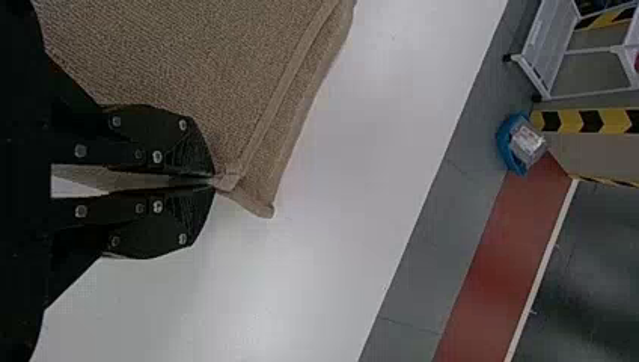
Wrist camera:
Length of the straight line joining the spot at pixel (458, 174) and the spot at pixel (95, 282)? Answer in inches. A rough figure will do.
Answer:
Between the spot at pixel (458, 174) and the spot at pixel (95, 282), the distance is 67 in.
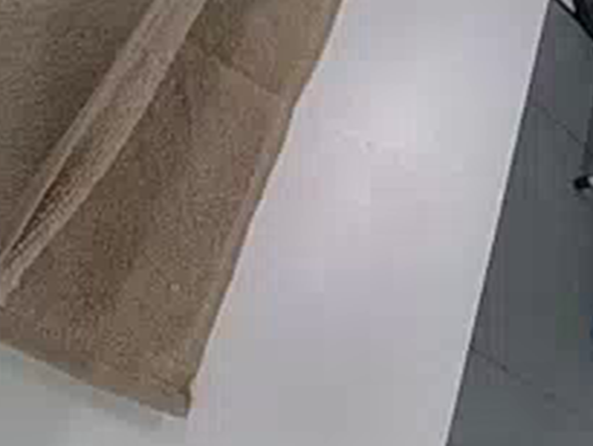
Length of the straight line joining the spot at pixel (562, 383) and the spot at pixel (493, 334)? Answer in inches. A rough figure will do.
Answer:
Between the spot at pixel (562, 383) and the spot at pixel (493, 334), the distance is 11 in.
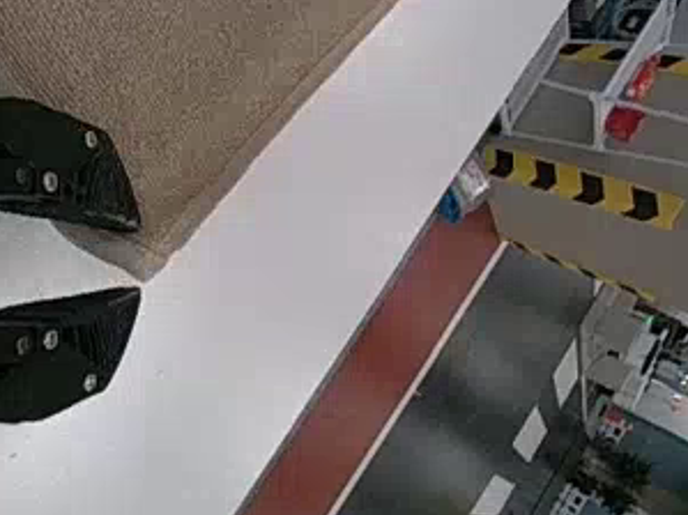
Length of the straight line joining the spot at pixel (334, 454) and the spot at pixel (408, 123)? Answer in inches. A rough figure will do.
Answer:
Between the spot at pixel (334, 454) and the spot at pixel (408, 123), the distance is 93 in.
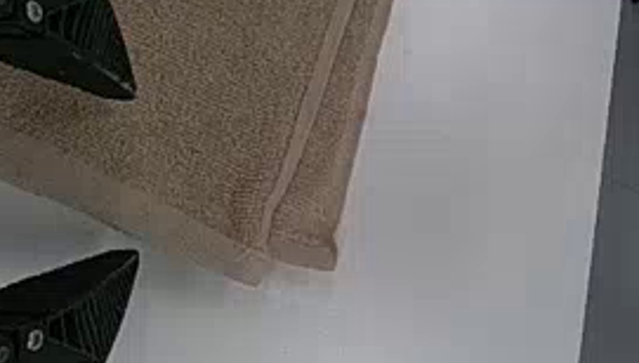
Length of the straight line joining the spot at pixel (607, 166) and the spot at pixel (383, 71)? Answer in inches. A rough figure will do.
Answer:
Between the spot at pixel (607, 166) and the spot at pixel (383, 71), the distance is 62 in.
